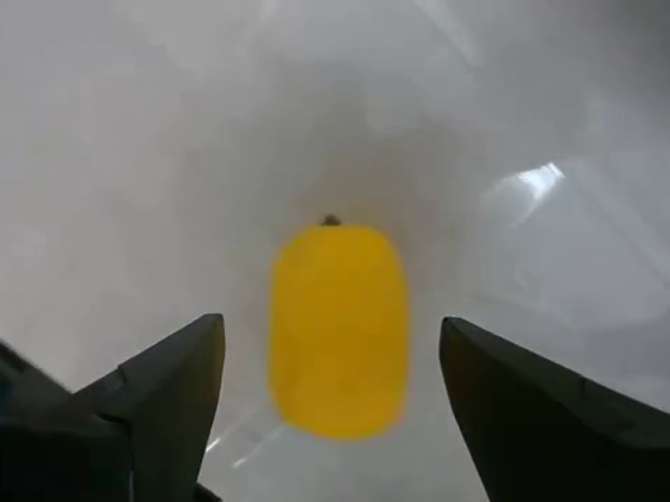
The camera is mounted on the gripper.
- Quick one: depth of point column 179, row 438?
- 71 millimetres.
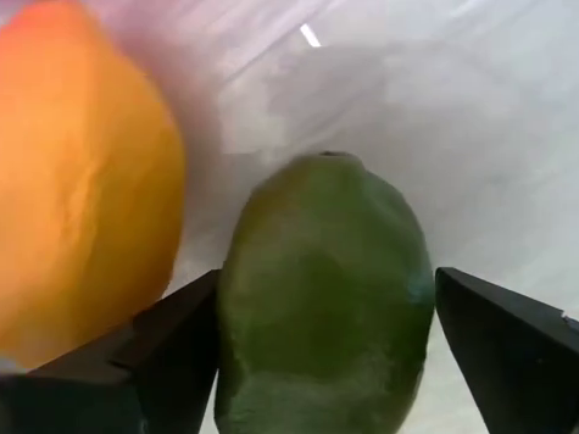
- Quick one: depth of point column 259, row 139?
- 108 millimetres.
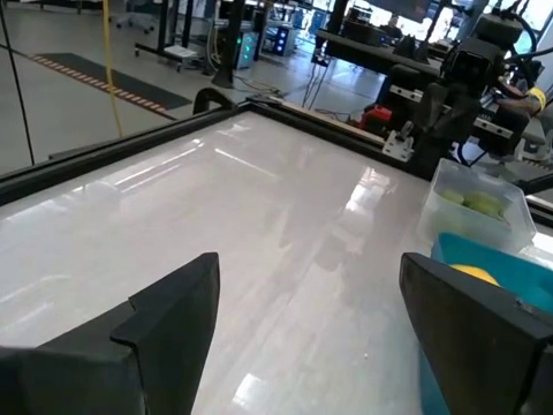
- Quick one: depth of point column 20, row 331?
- 239 millimetres.
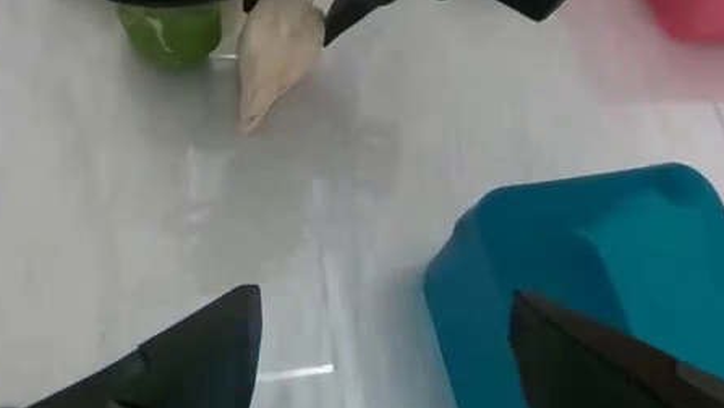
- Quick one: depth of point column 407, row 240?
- 260 millimetres.
